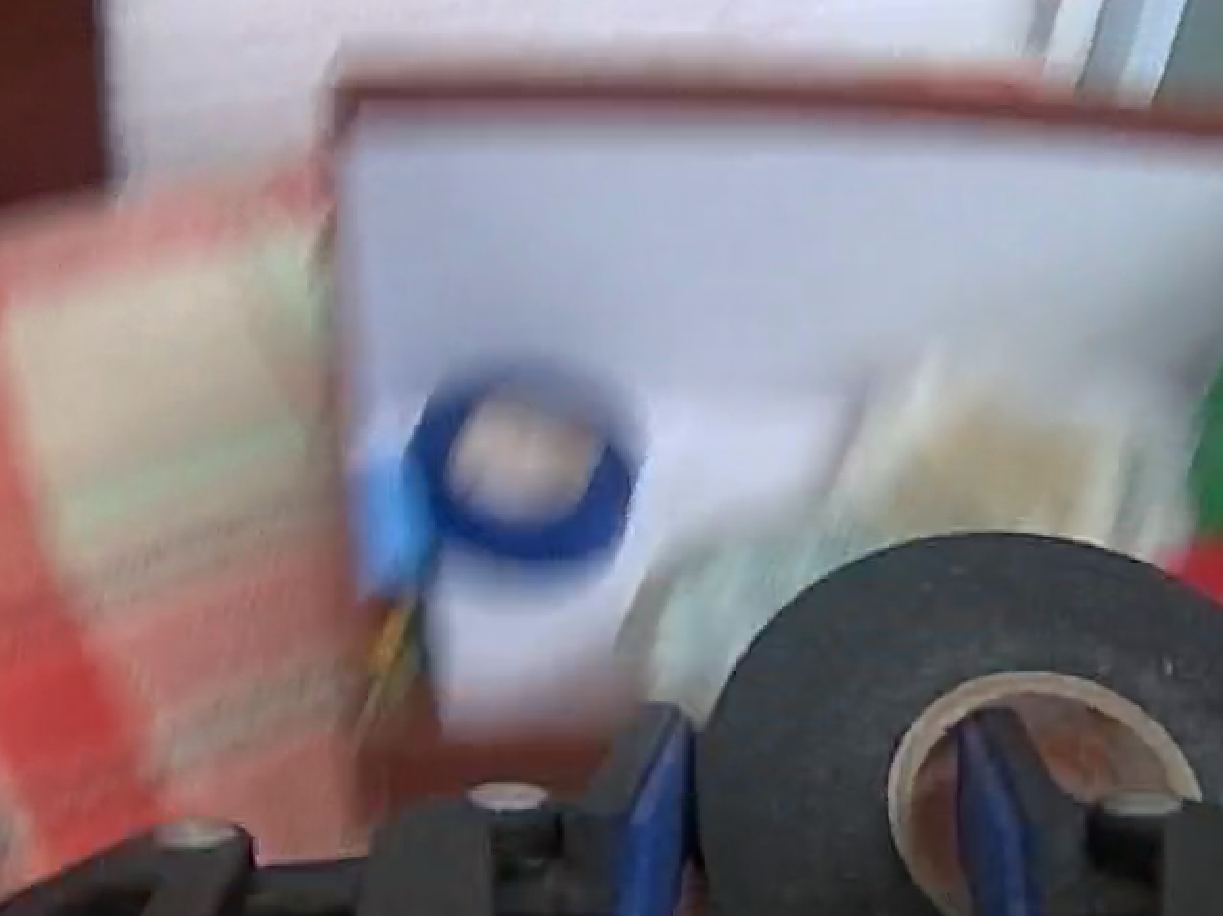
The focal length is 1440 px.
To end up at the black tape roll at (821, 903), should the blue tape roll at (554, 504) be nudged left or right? right
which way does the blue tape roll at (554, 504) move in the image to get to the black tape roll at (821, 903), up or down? down
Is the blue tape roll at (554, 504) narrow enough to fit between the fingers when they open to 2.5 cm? no
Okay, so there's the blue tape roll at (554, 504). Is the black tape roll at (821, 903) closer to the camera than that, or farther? closer
